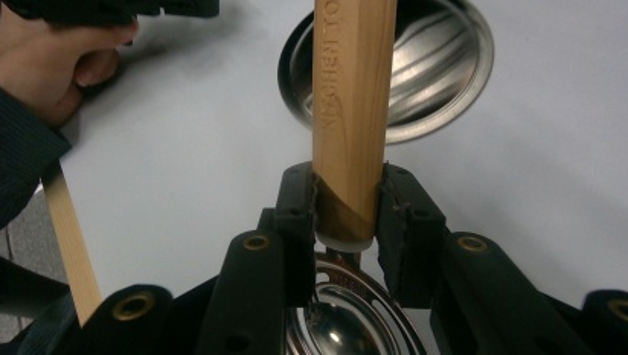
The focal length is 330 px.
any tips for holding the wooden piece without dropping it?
grip it firmly from both sides and keep it steady so it doesn't twist or slip out.
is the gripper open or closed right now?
it's closed around something, with the jaws pressing on it from both sides.
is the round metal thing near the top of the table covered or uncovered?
it's uncovered, you can see its shiny inside.
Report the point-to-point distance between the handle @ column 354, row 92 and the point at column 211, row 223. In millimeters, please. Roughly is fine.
157 mm.
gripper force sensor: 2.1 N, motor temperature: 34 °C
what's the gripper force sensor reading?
the gripper force sensor reads 2.1 N.
